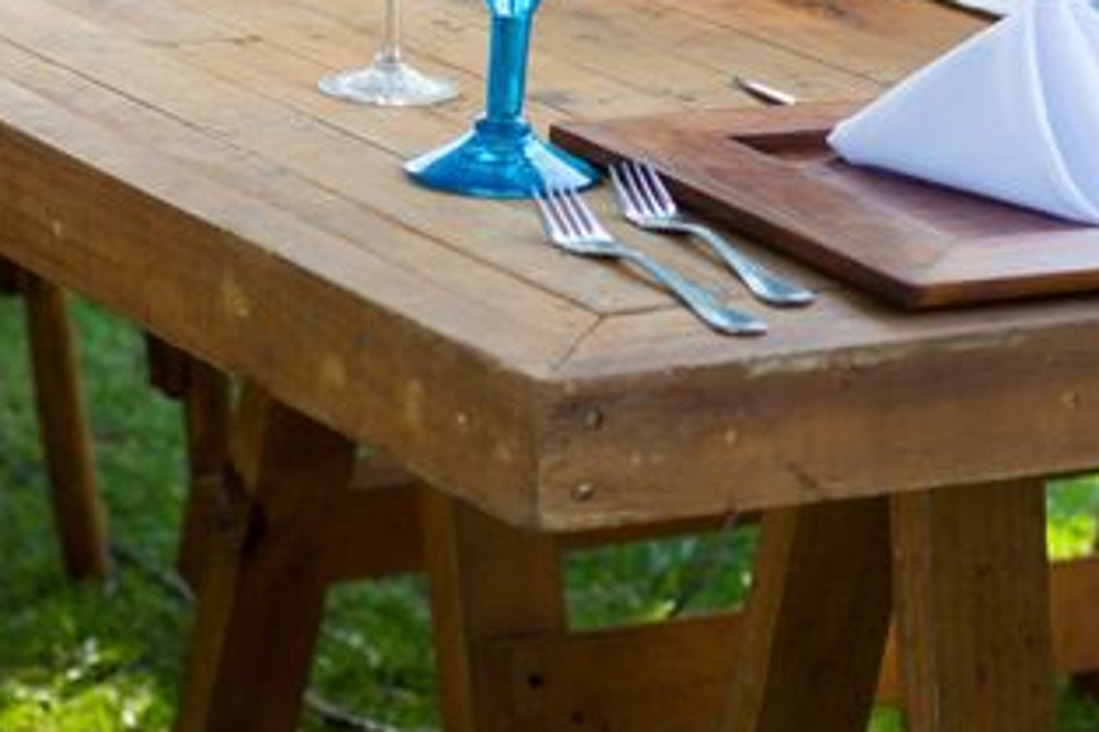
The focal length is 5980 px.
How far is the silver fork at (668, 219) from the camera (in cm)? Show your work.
Edges: (608, 166), (794, 309)
Real size ~ 10.3 cm
Apparent size = sqrt((794 - 608)**2 + (309 - 166)**2) = 235 px
Depth = focal length * real size / apparent size = 5980 * 10.3 / 235 = 262.1 cm
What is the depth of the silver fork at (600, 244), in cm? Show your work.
Edges: (536, 197), (741, 338)
Real size ~ 10.6 cm
Apparent size = sqrt((741 - 536)**2 + (338 - 197)**2) = 249 px
Depth = focal length * real size / apparent size = 5980 * 10.6 / 249 = 254.6 cm
